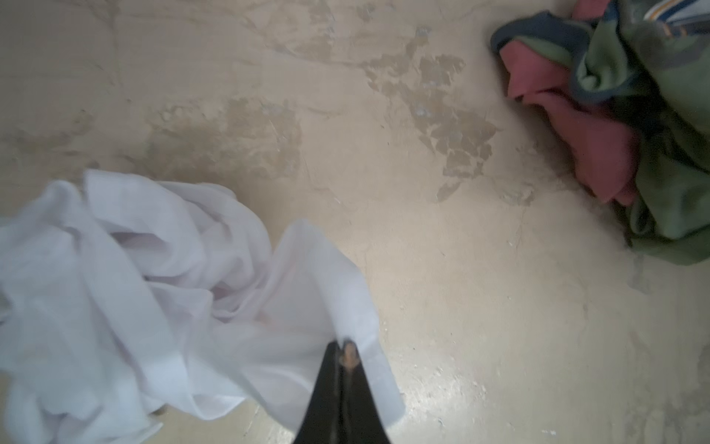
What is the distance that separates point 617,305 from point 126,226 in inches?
17.56

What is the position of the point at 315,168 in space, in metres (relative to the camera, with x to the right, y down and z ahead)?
(-0.027, -0.044, 0.251)

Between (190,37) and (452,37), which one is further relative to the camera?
(452,37)

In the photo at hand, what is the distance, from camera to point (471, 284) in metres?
0.251

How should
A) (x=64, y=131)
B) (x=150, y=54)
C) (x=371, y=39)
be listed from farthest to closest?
(x=371, y=39) → (x=150, y=54) → (x=64, y=131)

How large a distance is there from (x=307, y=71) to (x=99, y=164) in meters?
0.213

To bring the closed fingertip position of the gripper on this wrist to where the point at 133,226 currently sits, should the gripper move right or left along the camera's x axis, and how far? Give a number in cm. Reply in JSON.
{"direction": "left", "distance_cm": 11.3}

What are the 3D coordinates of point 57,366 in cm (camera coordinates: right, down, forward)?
(-14.1, 7.1, 12.3)

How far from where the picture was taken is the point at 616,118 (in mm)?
245

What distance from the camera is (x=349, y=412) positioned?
63mm

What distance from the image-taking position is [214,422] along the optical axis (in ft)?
0.650

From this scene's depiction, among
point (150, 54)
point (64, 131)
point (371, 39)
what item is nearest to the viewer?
point (64, 131)

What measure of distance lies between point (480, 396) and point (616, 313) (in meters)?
0.181

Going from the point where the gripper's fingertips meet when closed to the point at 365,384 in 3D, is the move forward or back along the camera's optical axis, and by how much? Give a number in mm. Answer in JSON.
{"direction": "back", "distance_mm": 23}

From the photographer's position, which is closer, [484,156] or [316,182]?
[316,182]

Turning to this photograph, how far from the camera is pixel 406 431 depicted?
21.7 cm

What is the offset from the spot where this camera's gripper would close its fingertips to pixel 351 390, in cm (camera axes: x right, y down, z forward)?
(0.3, -0.5, -2.5)

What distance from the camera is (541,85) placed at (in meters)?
0.266

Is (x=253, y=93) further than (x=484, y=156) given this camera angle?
No

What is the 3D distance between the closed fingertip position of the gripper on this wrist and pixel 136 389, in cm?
13.0

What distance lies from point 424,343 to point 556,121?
0.871 ft

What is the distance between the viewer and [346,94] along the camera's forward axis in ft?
0.893

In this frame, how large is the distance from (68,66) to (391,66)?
12.70 inches

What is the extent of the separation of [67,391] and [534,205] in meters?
0.400

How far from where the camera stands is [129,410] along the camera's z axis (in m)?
0.143

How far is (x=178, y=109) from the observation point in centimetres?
24.3

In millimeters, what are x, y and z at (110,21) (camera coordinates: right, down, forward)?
(-234, -183, 250)
